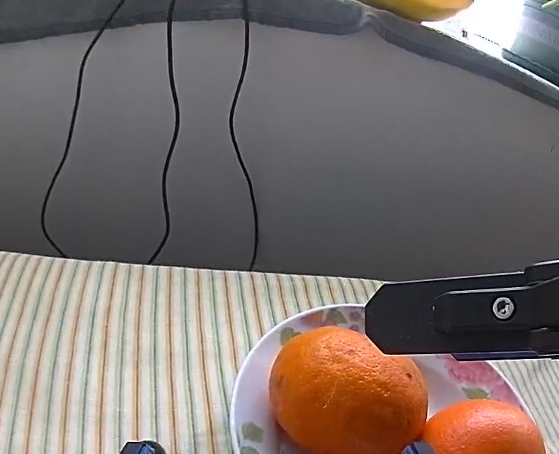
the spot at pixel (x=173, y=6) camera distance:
36.1 centimetres
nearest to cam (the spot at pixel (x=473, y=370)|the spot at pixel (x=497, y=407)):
the spot at pixel (x=497, y=407)
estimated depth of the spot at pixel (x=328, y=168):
48.6 centimetres
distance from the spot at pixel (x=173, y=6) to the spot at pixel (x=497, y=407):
37.5 centimetres
